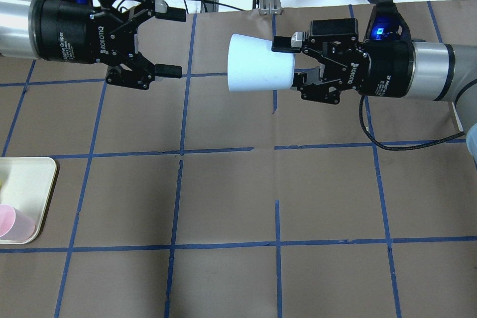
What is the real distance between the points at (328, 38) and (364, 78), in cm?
7.3
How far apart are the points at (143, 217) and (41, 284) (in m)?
0.255
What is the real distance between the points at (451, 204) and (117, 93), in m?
0.913
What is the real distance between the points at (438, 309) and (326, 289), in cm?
23.0
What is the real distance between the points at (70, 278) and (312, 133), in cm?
65.7
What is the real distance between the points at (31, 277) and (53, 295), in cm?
6.7
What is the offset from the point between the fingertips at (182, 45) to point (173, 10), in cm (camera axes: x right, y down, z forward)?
0.0, -2.9, -4.8
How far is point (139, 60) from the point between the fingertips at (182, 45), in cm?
6.5
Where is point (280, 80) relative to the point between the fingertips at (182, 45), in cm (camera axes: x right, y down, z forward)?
13.6, 5.4, -2.6
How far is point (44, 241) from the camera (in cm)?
81.6
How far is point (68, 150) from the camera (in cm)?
91.0
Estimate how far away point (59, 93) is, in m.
0.992
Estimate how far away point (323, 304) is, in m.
0.726
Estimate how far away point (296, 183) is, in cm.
83.9
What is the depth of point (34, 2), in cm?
40.8
